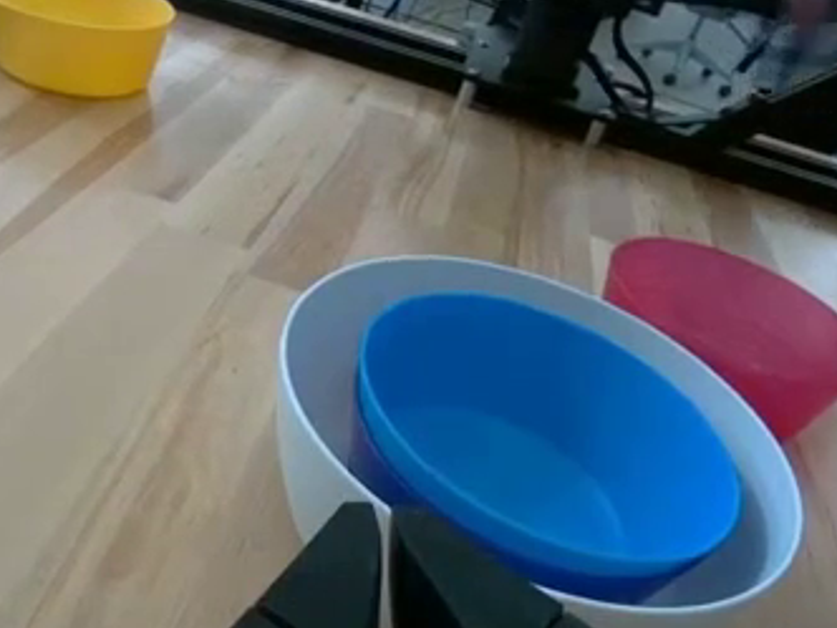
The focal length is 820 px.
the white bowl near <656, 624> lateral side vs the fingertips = Right
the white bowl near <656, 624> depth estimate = 192 millimeters
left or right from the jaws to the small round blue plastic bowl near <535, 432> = Right
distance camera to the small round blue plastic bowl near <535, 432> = 308 millimeters
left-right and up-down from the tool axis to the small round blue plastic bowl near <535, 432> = Right by 72 millimeters and down by 56 millimeters
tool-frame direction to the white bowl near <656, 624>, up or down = Down
